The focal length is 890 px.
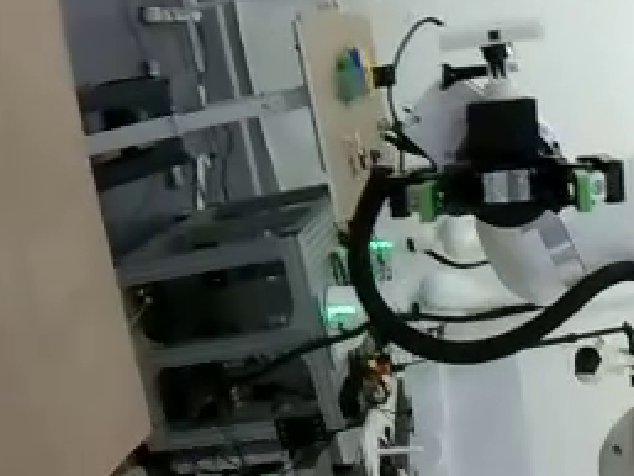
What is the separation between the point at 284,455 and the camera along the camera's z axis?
2768mm

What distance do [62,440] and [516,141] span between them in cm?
55.0

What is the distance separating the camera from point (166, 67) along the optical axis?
361.0 centimetres

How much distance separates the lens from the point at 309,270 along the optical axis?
2.446 m

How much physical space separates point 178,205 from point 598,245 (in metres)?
2.766

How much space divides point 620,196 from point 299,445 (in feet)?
7.654

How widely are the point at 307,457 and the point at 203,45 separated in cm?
206.3

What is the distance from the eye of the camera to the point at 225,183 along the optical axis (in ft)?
12.532

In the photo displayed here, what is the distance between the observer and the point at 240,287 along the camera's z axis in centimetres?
275.3

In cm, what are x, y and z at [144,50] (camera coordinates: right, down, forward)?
(-68.5, -73.5, 343.9)

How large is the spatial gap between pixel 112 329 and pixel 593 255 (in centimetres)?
56.1

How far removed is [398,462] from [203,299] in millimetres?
782

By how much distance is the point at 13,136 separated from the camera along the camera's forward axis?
2.868 ft

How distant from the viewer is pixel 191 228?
9.536 ft

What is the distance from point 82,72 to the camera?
2.921m

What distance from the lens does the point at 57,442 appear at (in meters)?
0.860

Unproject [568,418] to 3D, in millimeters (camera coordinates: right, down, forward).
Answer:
(1161, 837, 3992)

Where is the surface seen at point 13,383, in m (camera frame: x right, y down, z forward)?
(-0.288, 0.134, 0.807)
